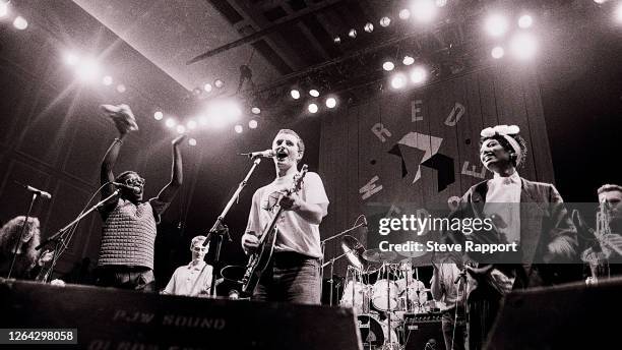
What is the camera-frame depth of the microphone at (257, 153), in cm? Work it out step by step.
Edge pixels: (239, 154), (275, 153)
Physical size across the line of sight ≈ 29.5 cm
Apparent size = sqrt((275 - 239)^2 + (154 - 153)^2) = 36 px
Focal length ≈ 410 px
Depth = focal length * physical size / apparent size = 410 * 29.5 / 36 = 336.0 cm
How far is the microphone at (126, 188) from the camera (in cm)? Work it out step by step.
Edge pixels: (111, 183), (140, 189)
Physical size across the line of sight ≈ 27.5 cm
Apparent size = sqrt((140 - 111)^2 + (189 - 183)^2) = 30 px
Depth = focal length * physical size / apparent size = 410 * 27.5 / 30 = 375.8 cm
